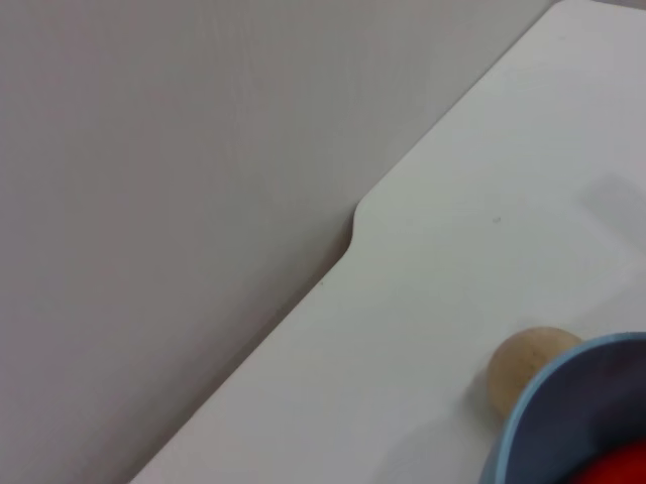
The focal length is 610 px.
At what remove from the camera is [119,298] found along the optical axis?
32.2 centimetres

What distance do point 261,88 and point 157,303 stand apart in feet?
0.439

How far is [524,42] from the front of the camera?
0.608 meters

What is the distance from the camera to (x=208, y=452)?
35.1 centimetres

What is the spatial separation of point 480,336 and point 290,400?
0.123 m

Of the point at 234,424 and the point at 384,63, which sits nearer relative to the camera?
the point at 234,424

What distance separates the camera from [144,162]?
0.980 feet

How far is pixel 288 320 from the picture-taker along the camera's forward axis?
409mm

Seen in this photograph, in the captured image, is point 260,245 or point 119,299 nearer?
point 119,299

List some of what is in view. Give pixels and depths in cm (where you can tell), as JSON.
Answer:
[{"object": "tan ball", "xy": [527, 366], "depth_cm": 31.6}, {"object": "blue bowl", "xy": [555, 404]}, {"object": "orange", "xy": [621, 467]}, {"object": "white table", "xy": [454, 253], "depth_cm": 42.8}]

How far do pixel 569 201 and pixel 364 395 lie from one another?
0.702 ft

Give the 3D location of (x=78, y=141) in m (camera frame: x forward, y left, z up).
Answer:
(0.265, 0.102, 0.044)

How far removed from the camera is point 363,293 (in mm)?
415

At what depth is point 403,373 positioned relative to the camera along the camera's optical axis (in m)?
0.368

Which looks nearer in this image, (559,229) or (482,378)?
(482,378)

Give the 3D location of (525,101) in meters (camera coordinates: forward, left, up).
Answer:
(0.541, -0.182, 0.125)

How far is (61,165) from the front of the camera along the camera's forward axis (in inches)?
10.38

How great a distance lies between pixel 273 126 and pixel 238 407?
16.9 centimetres
